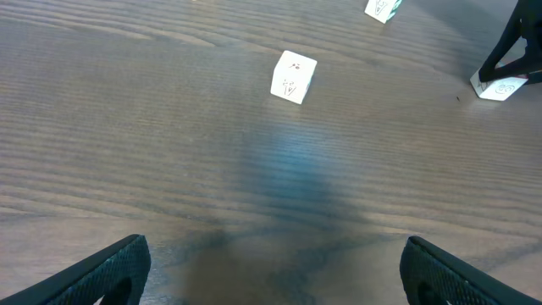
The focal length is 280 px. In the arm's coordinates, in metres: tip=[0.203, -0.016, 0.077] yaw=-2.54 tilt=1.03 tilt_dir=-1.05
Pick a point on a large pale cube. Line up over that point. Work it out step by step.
Large pale cube: pixel (495, 90)
Spot straight below the gripper: (252, 283)
Error right in the image ≈ 0.240 m
Error up in the image ≈ 0.182 m
Image right, in the arm's axes = (cos(yaw), sin(yaw)) = (cos(-2.54), sin(-2.54)) = (-0.824, -0.566)
Image up, in the arm's axes = (-sin(yaw), cos(yaw)) = (0.566, -0.824)
Move = error right × image right + error up × image up = 0.240 × (-0.824, -0.566) + 0.182 × (0.566, -0.824) = (-0.095, -0.286) m
Goal = tip + move = (0.203, -0.016) + (-0.095, -0.286) = (0.108, -0.302) m
Length of the move = √((-0.095)² + (-0.286)²) = 0.301 m
Lined up already (within 0.02 m)? 0.301 ≥ 0.02, so no
